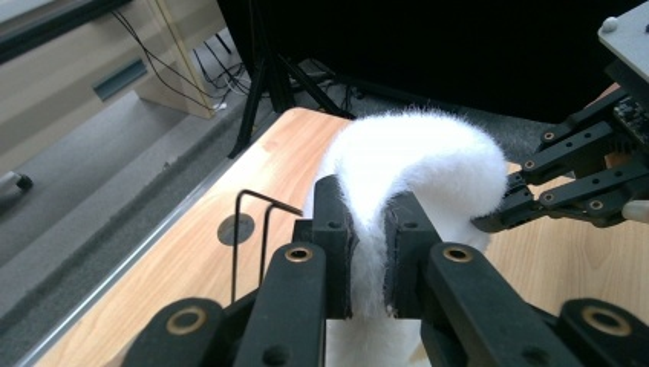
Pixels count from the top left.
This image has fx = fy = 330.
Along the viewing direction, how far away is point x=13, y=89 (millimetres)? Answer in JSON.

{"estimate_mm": 981}

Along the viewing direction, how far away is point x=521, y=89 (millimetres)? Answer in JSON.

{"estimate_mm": 1141}

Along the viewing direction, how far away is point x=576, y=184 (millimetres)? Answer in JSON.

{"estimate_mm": 185}

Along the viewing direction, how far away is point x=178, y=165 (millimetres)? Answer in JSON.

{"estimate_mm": 1427}

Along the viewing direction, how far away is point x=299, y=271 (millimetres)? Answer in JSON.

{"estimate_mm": 66}

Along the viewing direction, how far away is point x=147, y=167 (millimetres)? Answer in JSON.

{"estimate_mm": 1445}

